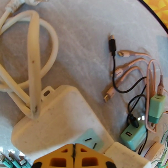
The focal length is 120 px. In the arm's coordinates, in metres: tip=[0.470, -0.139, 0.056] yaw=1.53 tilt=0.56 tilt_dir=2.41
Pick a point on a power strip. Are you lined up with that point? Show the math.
Power strip: at (54, 118)
Going straight down, the gripper lands at: (70, 140)
Gap right in the image ≈ -0.013 m
Gap up in the image ≈ 0.023 m
Image right, in the arm's axes = (cos(yaw), sin(yaw)) = (cos(1.53), sin(1.53)) = (0.041, 0.999)
Image up, in the arm's axes = (-sin(yaw), cos(yaw)) = (-0.999, 0.041)
Move = gap right · image right + gap up · image up = -0.013 · (0.041, 0.999) + 0.023 · (-0.999, 0.041) = (-0.024, -0.012) m
Target = tip + move = (0.470, -0.139) + (-0.024, -0.012) = (0.446, -0.151) m
Length of the move = √((-0.024)² + (-0.012)²) = 0.027 m
Lined up (within 0.02 m)? 0.027 ≥ 0.02, so no
